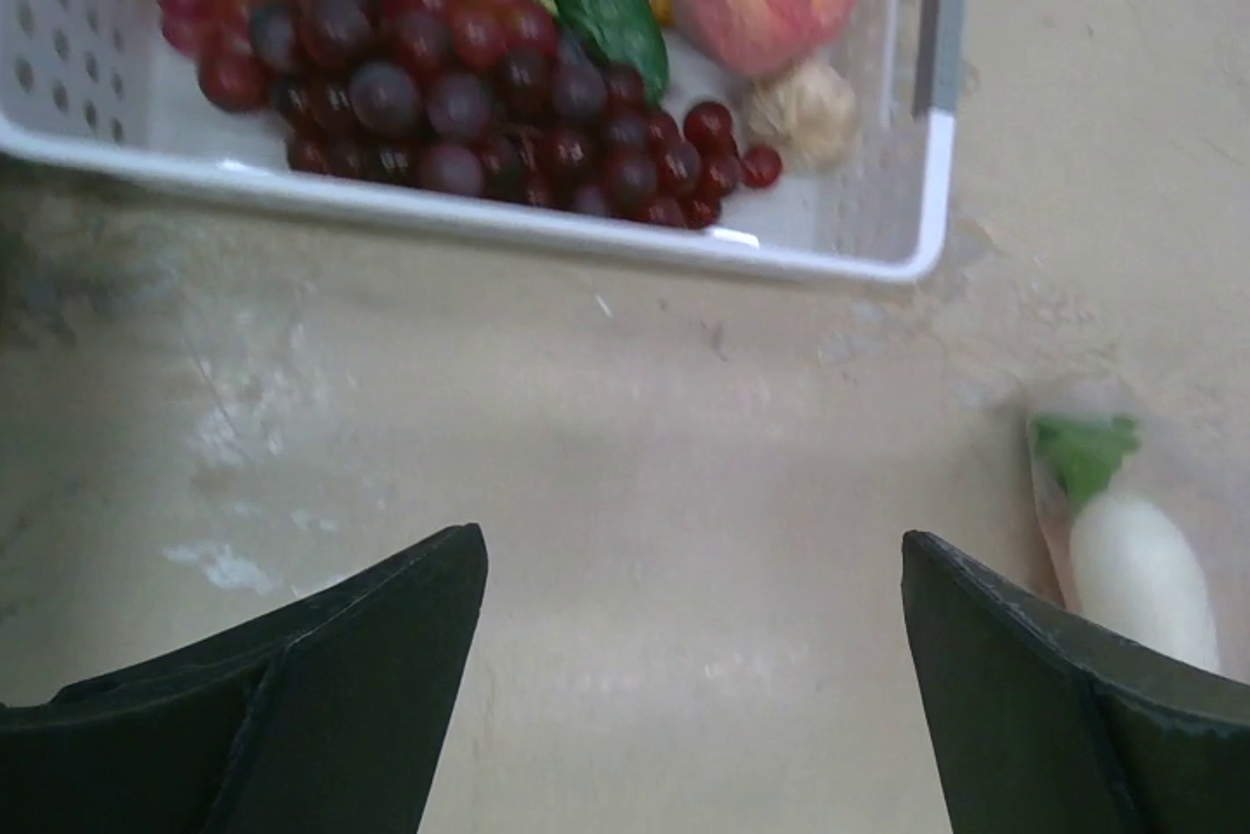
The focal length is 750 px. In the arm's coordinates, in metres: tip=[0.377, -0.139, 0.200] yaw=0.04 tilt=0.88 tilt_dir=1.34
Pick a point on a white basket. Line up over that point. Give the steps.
White basket: pixel (92, 99)
Spot straight below the gripper: (575, 472)
Gap right in the picture ≈ -0.154 m
Gap up in the picture ≈ 0.121 m
Picture right, in the arm's axes = (cos(yaw), sin(yaw)) = (cos(0.04), sin(0.04)) = (0.999, 0.040)
Picture up, in the arm's axes = (-sin(yaw), cos(yaw)) = (-0.040, 0.999)
Move = gap right · picture right + gap up · picture up = -0.154 · (0.999, 0.040) + 0.121 · (-0.040, 0.999) = (-0.159, 0.115) m
Goal = tip + move = (0.377, -0.139) + (-0.159, 0.115) = (0.218, -0.024) m
Distance to move = √((-0.159)² + 0.115²) = 0.196 m
Lined up before moving (within 0.02 m)? 0.196 ≥ 0.02, so no
